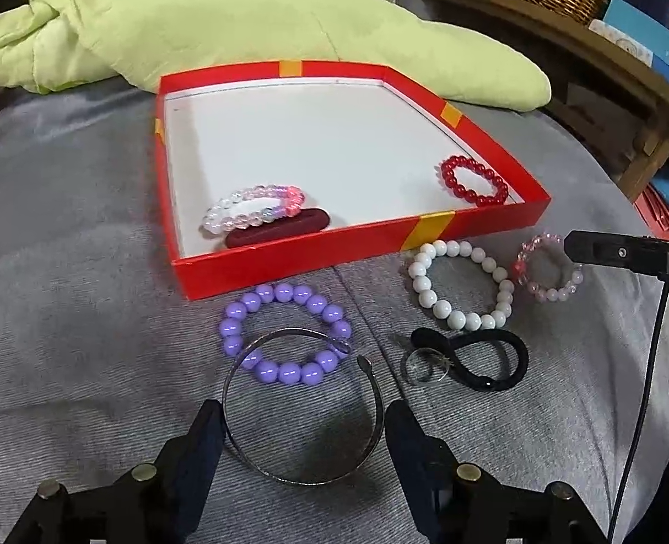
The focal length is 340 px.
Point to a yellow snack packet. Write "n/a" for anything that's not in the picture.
n/a
